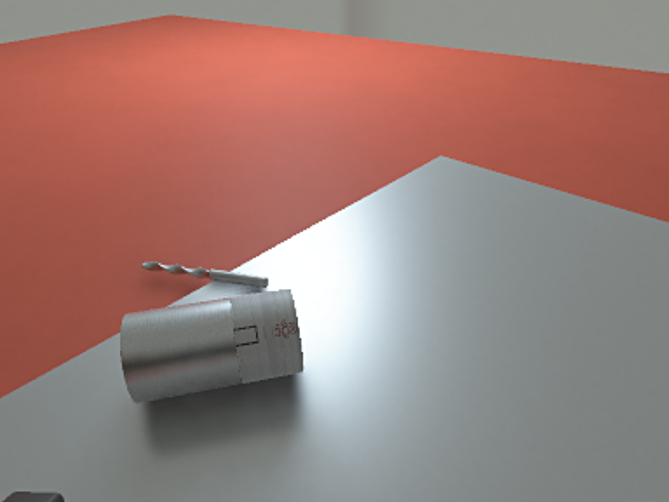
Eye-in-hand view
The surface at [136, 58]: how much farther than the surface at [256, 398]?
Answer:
about 0.494 m
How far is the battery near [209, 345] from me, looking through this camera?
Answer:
about 0.174 m
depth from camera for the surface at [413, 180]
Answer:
about 0.344 m
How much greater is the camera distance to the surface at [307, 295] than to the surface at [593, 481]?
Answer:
about 0.084 m
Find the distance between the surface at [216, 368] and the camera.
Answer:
about 0.175 m
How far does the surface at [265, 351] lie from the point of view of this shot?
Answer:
about 0.177 m
